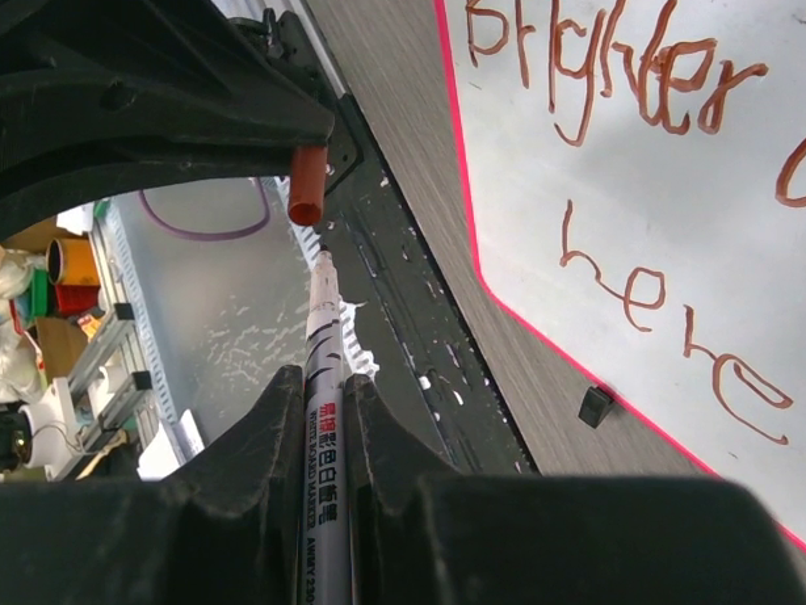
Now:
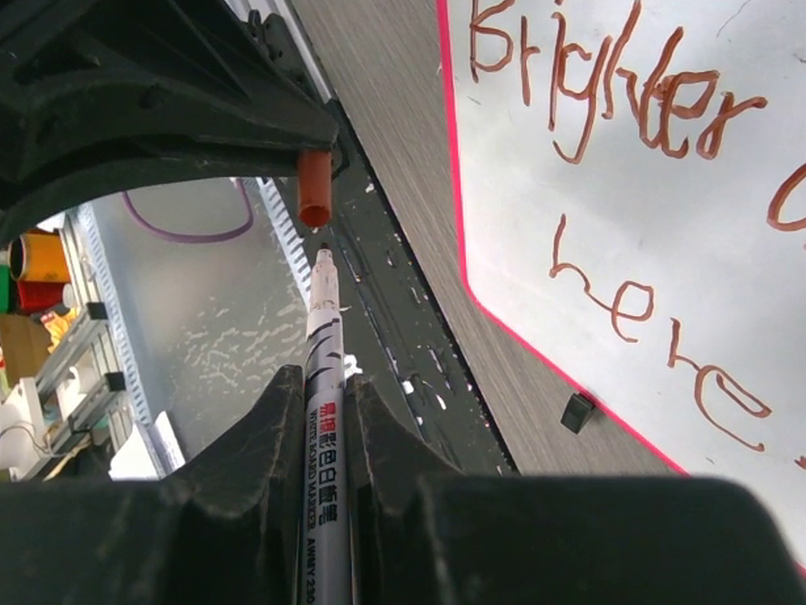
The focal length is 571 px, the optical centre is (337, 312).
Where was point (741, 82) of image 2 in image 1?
[739, 49]
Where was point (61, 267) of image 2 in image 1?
[92, 269]
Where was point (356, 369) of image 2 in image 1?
[373, 365]
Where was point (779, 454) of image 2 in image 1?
[803, 447]
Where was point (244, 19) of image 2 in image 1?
[255, 16]
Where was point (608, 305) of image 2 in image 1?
[620, 293]
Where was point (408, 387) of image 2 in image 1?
[425, 383]
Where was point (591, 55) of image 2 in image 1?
[586, 31]
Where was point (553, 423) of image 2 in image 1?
[571, 417]
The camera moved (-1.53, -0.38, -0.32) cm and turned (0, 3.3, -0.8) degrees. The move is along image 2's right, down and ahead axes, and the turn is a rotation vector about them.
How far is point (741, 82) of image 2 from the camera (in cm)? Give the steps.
Same point in image 1: (739, 49)
Lens distortion: small
With the camera's turn undone = (739, 49) rotated by (0, -3.3, 0.8) degrees = (695, 64)
Disparity in x = 695 − 741 = -46 px
Pixels from centre = 695 − 337 = 358 px
Depth = (focal length × move right − pixels from centre × move ahead) / disparity = (571 × (-1.53) − 358 × (-0.32)) / (-46) = (-873.63 − (-114.56)) / (-46) = -759.07 / (-46) = 16.5 cm
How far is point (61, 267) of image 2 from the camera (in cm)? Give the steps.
Same point in image 1: (92, 269)
Lens distortion: small
With the camera's turn undone = (92, 269) rotated by (0, -3.3, 0.8) degrees = (53, 264)
Disparity in x = 53 − 61 = -8 px, too small to triangulate
Depth by eye ≈ 283.1 cm
